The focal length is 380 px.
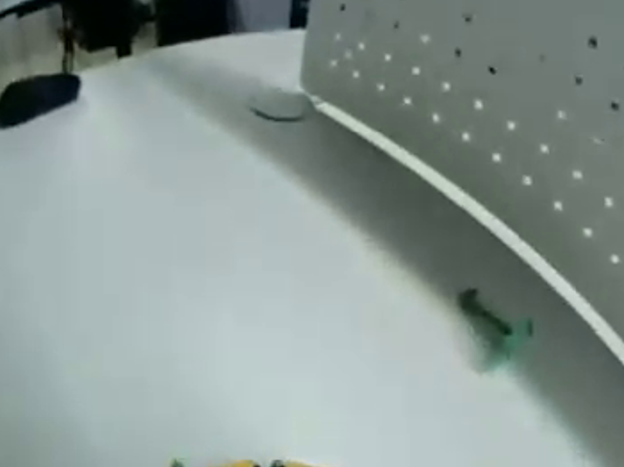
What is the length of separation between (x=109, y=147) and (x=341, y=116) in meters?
0.197

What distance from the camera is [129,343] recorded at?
0.493ft

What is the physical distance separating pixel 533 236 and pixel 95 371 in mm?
270

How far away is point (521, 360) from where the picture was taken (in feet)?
0.585

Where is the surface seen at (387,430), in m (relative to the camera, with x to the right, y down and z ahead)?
(0.034, 0.082, 0.142)

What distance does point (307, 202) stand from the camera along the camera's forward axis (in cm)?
23.9

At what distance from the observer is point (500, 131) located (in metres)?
0.220

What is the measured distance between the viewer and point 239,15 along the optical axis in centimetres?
205.5

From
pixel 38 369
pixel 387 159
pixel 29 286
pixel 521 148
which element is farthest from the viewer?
pixel 387 159

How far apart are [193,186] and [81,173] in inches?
3.45

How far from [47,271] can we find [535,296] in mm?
295

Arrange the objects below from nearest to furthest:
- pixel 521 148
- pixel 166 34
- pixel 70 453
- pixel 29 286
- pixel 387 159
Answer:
pixel 70 453
pixel 29 286
pixel 521 148
pixel 387 159
pixel 166 34

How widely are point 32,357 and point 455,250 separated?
245mm

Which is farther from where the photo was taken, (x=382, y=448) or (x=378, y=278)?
(x=378, y=278)

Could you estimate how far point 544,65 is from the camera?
177mm

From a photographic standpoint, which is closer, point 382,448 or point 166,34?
point 382,448

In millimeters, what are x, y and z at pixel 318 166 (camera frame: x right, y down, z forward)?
(5, -48, 269)

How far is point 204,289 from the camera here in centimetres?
17.9

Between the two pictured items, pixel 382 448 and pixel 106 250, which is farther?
pixel 106 250

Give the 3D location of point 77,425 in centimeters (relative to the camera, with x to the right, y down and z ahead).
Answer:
(-9.5, 7.6, 11.8)

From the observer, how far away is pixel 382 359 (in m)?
0.167

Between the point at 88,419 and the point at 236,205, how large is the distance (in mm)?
147

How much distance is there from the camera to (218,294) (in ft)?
0.583
